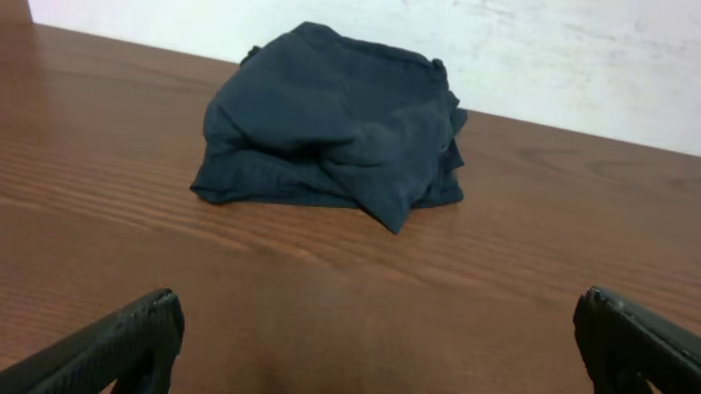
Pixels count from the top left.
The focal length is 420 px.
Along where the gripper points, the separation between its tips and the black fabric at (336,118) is 256 millimeters.
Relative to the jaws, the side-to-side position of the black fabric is 37 millimeters to the left.
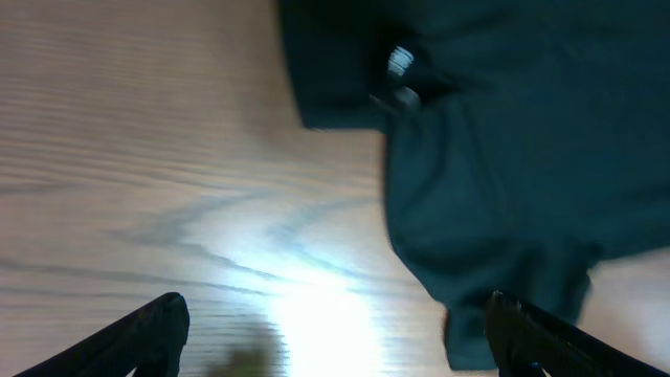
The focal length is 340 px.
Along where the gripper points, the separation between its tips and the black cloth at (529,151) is 217 millimeters.
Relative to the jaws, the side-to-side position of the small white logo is 53 millimeters to the right.
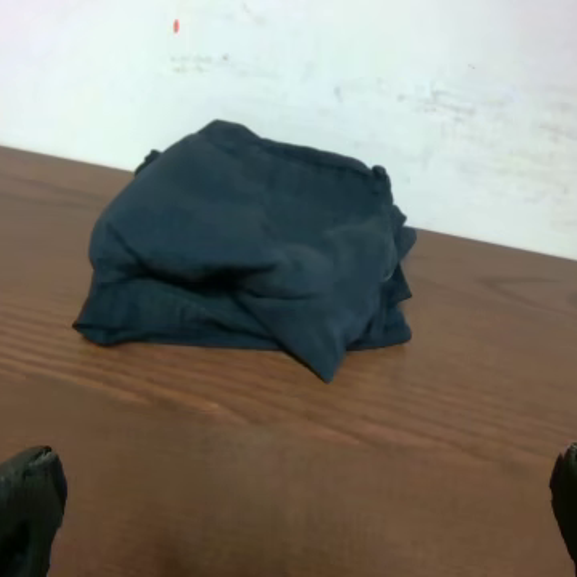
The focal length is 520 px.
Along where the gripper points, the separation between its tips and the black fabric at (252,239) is 255 millimeters.
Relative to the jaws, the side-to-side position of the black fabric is 39 millimeters to the left.
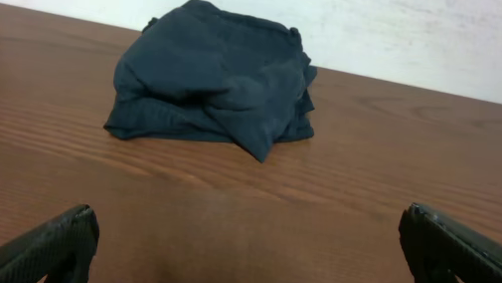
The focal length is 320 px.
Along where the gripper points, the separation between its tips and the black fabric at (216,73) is 256 millimeters.
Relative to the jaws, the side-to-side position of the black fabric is 37 millimeters to the left.
